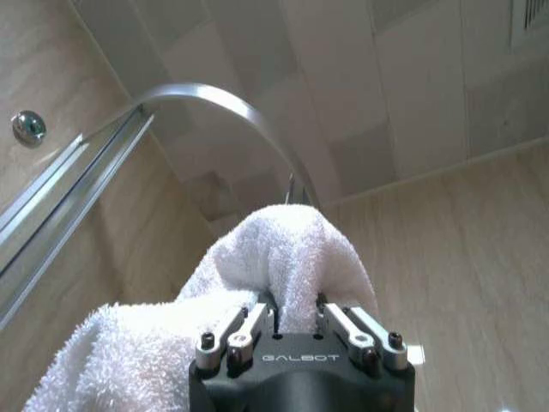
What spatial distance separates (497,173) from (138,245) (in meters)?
1.713

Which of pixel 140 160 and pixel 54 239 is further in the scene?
pixel 140 160

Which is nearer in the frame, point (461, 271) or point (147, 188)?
point (461, 271)

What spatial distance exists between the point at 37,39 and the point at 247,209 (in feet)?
3.593

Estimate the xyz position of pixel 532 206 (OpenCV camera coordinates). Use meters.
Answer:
(1.031, -0.011, 1.114)

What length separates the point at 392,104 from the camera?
126.6 centimetres

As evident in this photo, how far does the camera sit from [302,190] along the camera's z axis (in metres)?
1.091

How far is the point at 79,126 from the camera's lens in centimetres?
121.9

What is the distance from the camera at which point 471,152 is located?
52.37 inches

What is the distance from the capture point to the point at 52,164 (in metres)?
1.066

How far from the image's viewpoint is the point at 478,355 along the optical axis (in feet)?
3.018

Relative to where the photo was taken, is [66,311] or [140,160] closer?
[66,311]

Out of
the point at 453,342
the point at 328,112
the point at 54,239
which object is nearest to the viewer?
the point at 54,239

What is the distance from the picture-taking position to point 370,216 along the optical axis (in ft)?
4.785

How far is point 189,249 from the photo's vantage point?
65.33 inches

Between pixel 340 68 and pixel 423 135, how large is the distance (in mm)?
478

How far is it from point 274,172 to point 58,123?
981mm

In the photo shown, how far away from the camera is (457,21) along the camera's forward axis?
106.5cm

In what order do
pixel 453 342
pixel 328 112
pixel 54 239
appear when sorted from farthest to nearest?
1. pixel 328 112
2. pixel 453 342
3. pixel 54 239

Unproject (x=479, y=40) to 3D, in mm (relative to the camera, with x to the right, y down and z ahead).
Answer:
(799, -501, 1090)

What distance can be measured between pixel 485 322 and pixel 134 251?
1475mm

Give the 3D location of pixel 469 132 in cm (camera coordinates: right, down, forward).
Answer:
(89.6, -27.0, 128.2)

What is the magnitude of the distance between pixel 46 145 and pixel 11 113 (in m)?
0.123
